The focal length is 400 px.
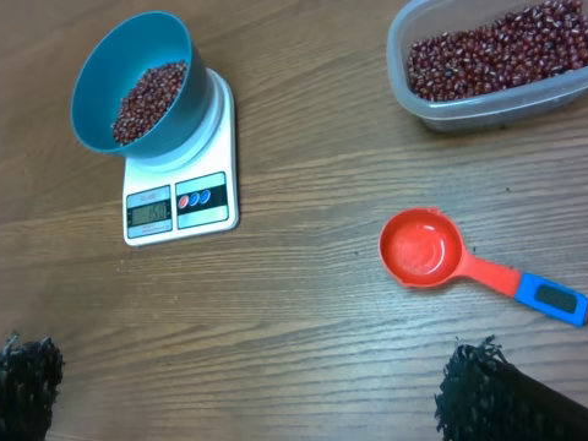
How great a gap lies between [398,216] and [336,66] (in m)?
0.197

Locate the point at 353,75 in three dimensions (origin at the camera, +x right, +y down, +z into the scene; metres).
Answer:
(0.062, -0.155, 0.431)

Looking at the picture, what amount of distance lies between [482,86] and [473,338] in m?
0.210

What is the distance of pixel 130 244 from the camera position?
465 millimetres

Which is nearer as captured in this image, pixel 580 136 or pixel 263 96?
pixel 580 136

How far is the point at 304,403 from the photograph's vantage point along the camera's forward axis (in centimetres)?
35.8

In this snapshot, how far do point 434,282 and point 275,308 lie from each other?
0.490ft

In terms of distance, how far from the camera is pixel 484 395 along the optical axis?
8.5 cm

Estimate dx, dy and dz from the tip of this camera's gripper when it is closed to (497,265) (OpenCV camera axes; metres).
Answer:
(0.163, 0.000, 0.221)

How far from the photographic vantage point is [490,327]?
1.067 feet

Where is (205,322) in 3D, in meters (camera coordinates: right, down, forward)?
(-0.094, 0.108, 0.414)

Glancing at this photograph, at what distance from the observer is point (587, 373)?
0.298 meters

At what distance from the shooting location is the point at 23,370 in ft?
0.250

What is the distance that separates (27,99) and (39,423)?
29.77 inches

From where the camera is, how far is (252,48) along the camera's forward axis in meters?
0.494

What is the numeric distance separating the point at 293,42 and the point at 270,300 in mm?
303

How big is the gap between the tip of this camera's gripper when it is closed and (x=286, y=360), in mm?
296

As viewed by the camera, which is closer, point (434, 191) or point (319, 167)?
point (434, 191)

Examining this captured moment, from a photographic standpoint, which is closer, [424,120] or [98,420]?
[424,120]

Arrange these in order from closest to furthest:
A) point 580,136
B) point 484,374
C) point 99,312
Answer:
point 484,374, point 580,136, point 99,312

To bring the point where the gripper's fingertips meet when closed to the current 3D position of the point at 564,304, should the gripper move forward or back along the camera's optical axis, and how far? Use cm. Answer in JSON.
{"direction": "forward", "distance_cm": 20.7}

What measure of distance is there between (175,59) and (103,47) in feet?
0.276

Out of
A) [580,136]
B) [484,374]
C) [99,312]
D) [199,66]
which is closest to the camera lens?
[484,374]

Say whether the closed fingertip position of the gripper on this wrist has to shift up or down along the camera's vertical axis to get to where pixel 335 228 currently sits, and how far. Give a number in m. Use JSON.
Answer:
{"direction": "up", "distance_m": 0.027}

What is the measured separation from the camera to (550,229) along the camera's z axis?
1.082 ft

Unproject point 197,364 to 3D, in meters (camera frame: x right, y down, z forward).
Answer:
(-0.100, 0.149, 0.405)

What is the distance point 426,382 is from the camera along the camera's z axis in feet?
1.083
